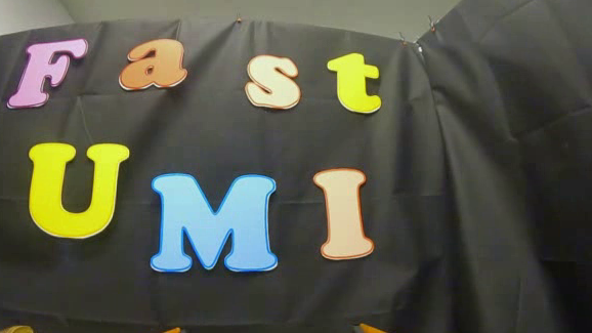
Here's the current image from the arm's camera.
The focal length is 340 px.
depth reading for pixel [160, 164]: 90 cm
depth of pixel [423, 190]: 104 cm
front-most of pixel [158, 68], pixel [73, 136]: pixel [73, 136]
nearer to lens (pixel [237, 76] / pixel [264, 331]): pixel [264, 331]
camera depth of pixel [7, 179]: 73 cm
